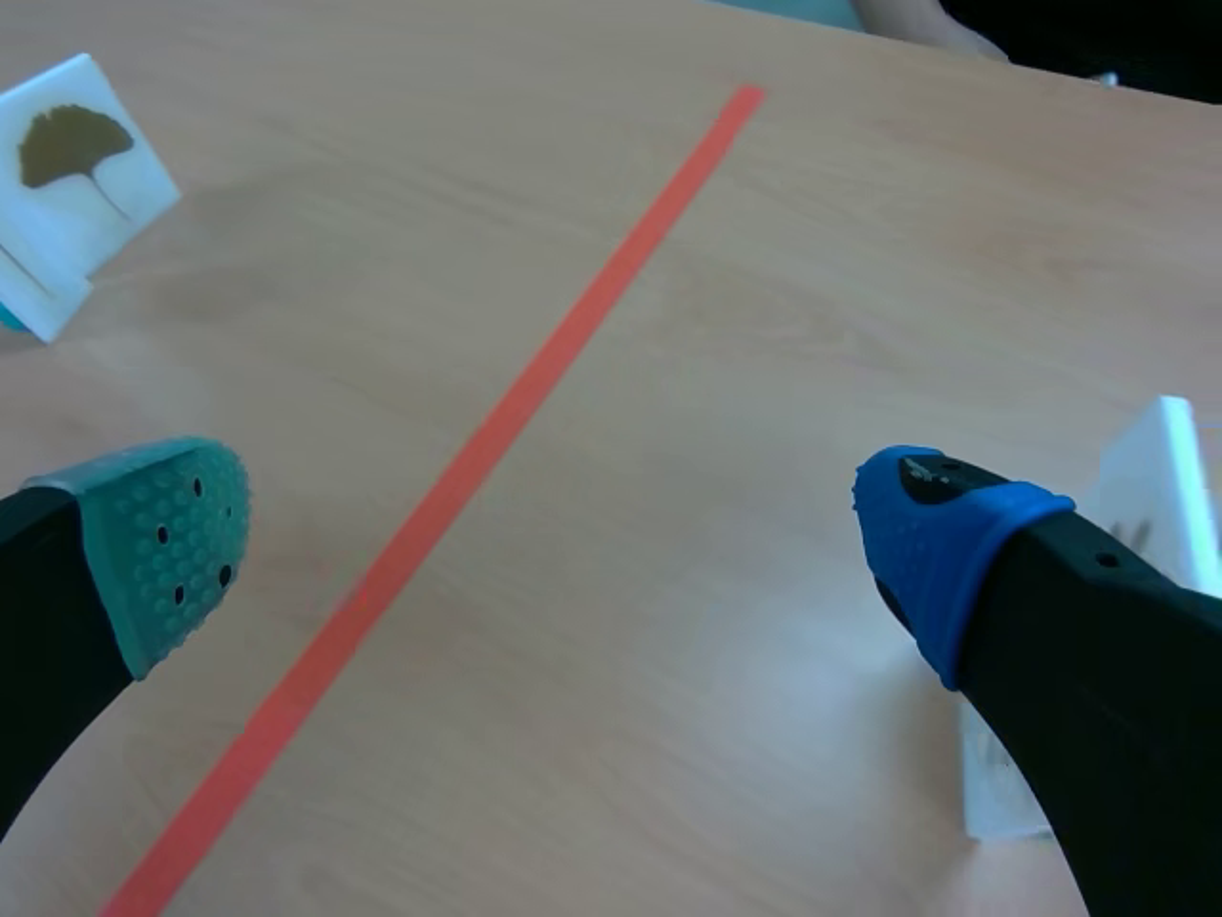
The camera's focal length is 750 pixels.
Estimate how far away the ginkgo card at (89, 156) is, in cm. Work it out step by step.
Physical span ≈ 7.9 cm
Edges: (19, 202), (134, 127)
Apparent span = √((134 - 19)² + (202 - 127)²) = 137 px
Distance = focal length × physical span / apparent span = 750 × 7.9 / 137 = 43.2 cm
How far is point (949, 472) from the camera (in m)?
0.10
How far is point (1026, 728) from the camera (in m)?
0.08
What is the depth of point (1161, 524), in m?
0.17
